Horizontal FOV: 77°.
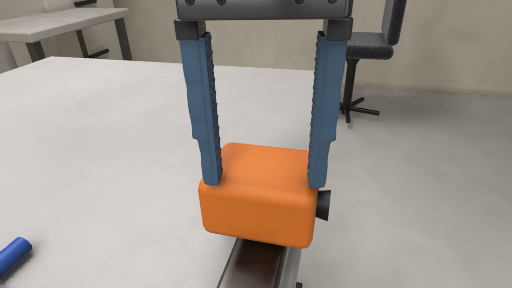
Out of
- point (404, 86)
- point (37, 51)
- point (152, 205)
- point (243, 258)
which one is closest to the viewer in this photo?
point (243, 258)

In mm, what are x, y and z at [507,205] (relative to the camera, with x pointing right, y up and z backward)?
(1158, -283, -1488)

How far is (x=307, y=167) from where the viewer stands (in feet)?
0.738

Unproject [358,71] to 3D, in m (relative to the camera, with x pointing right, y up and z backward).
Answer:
(0.889, 0.629, -2.802)

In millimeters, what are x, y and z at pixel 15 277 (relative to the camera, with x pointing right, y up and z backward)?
(-209, -116, -281)

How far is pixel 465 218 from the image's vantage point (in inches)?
55.95

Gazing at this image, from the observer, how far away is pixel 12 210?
0.357 metres

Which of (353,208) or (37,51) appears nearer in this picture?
(353,208)

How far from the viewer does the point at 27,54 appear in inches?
92.25

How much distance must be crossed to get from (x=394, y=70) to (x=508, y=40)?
80.0 centimetres

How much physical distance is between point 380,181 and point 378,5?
5.130 feet

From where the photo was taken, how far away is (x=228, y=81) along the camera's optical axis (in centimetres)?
71.1

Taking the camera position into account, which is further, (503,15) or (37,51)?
(503,15)

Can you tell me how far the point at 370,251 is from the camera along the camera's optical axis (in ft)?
4.183

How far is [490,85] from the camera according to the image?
2.601 meters

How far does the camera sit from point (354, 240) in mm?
1326

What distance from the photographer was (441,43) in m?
2.540

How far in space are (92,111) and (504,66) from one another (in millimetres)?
2994

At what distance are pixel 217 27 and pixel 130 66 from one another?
2259 mm

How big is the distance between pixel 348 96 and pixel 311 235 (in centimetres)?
213.4

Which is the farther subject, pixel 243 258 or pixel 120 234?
pixel 120 234

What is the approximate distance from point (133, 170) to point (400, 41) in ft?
8.845

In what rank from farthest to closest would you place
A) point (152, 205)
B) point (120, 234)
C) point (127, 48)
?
point (127, 48)
point (152, 205)
point (120, 234)
